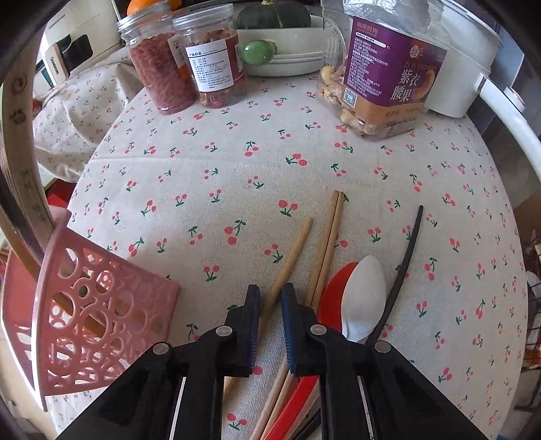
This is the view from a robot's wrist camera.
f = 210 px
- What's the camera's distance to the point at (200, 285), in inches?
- 5.1 inches
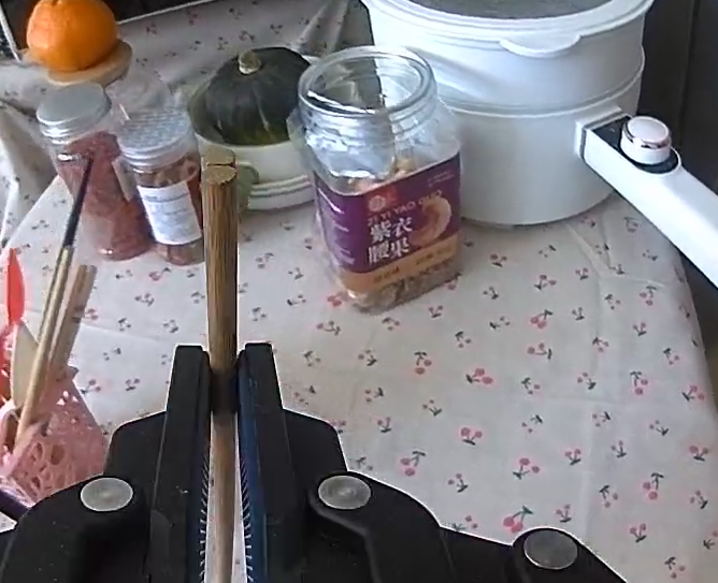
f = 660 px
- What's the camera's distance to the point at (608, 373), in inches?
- 16.7 inches
